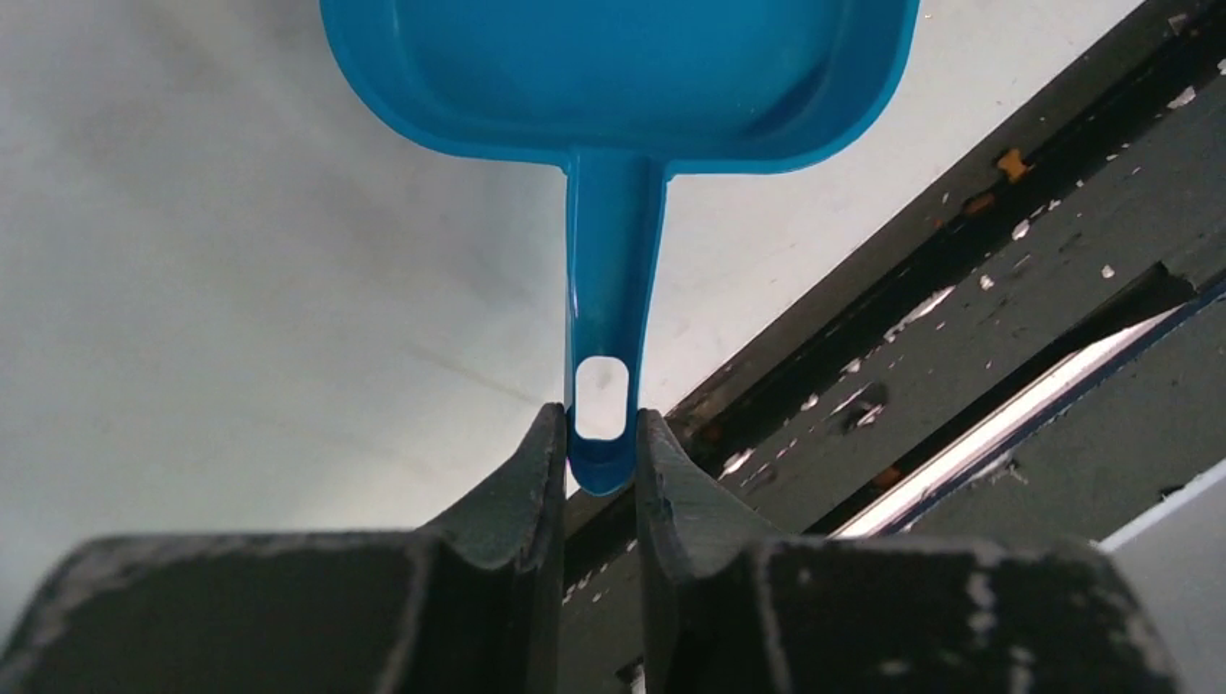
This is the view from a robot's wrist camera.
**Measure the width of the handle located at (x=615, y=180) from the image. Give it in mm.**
The handle located at (x=615, y=180) is roughly 17 mm across.

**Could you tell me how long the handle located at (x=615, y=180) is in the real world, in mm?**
At full length, the handle located at (x=615, y=180) measures close to 76 mm.

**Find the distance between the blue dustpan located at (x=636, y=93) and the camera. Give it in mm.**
In camera coordinates, the blue dustpan located at (x=636, y=93) has a depth of 142 mm.

